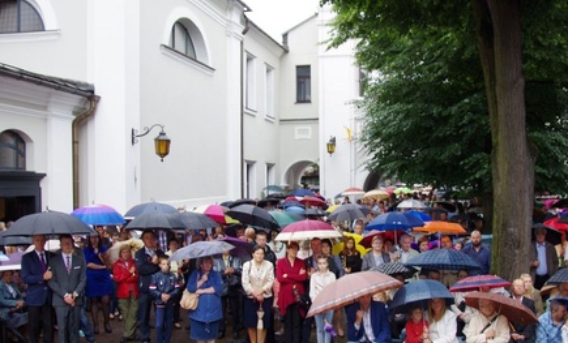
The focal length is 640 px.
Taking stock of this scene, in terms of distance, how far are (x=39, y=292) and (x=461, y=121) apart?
466 inches

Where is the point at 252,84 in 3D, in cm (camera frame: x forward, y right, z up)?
(3063, -147, 413)

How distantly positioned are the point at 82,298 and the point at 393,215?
233 inches

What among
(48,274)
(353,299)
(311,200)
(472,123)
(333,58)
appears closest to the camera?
(353,299)

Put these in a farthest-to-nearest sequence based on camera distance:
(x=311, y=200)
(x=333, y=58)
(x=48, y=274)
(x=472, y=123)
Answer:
(x=333, y=58) > (x=311, y=200) > (x=472, y=123) > (x=48, y=274)

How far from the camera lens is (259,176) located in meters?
31.0

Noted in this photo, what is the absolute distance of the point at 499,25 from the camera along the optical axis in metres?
9.73

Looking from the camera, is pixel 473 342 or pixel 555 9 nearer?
pixel 473 342

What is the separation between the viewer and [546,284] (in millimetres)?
8033

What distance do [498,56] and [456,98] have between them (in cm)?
858

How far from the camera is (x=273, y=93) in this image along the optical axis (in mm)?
33277

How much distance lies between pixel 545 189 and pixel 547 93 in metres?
2.78

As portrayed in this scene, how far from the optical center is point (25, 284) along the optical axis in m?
10.4

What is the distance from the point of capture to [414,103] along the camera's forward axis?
59.5 ft

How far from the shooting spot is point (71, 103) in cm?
1722

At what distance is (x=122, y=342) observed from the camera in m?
10.7

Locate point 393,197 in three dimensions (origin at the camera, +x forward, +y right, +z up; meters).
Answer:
(31.43, 5.41, -1.29)

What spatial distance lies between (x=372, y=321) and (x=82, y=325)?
16.4 feet

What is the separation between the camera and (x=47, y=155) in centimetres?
1658

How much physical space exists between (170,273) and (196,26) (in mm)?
15144

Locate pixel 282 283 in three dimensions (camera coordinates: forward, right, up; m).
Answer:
(9.82, -0.02, -1.73)

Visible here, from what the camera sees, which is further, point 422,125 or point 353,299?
point 422,125

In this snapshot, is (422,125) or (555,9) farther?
(422,125)
